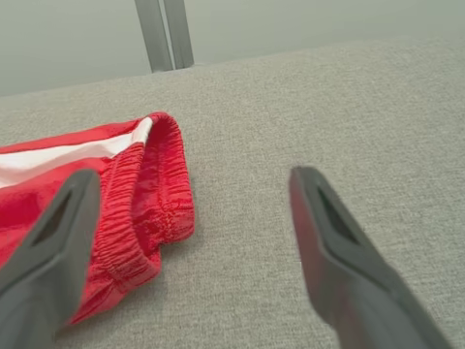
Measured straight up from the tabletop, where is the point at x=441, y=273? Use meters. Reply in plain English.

Its height is 0.000 m.

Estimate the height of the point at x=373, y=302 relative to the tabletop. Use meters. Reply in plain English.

It's 0.133 m up.

